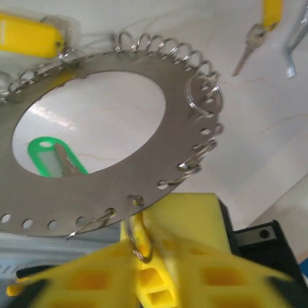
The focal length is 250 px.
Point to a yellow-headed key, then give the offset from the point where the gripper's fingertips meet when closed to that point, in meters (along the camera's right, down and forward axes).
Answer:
(18, 33), offset (-0.085, -0.110, 0.061)

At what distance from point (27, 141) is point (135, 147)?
111 millimetres

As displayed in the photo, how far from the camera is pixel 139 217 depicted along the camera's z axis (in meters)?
0.09

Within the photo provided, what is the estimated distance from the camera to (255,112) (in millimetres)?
346

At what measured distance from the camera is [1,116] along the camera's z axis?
0.16 meters

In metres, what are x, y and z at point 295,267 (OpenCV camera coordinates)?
(0.075, 0.061, 0.135)

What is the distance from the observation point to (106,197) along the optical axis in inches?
3.87

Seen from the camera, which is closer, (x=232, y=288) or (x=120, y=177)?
(x=232, y=288)

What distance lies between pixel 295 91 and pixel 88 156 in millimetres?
304

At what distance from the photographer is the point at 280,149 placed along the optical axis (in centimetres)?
46.0

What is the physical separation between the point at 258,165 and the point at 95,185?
1.363 ft

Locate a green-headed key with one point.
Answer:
[47,157]

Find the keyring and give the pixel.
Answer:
(175, 128)

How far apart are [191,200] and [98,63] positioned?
132mm

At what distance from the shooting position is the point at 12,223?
0.10 m

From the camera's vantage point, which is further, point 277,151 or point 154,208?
point 277,151

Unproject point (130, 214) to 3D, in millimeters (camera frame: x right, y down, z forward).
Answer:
(-9, 22, 92)

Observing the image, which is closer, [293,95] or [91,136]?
[91,136]

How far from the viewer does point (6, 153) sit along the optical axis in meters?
0.13

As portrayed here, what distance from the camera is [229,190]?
18.56 inches
